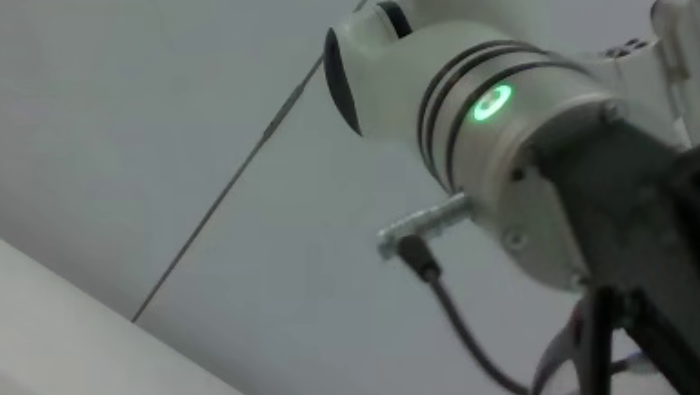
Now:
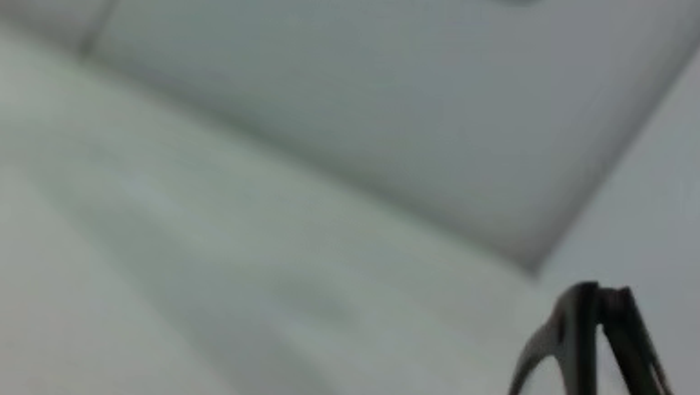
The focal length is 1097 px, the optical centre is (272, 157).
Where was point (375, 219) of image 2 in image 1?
out of view
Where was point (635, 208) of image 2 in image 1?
out of view
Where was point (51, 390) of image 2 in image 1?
out of view
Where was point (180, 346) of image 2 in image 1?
out of view
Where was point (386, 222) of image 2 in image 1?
out of view
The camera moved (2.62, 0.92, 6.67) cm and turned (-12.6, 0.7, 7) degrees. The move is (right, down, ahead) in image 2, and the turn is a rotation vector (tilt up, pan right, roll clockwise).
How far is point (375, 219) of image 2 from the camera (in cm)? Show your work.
Match in image 1: out of view, so can't triangulate
Estimated depth ~ 79.0 cm
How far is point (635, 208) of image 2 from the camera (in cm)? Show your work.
Match in image 1: out of view, so can't triangulate
Estimated depth ~ 77.0 cm
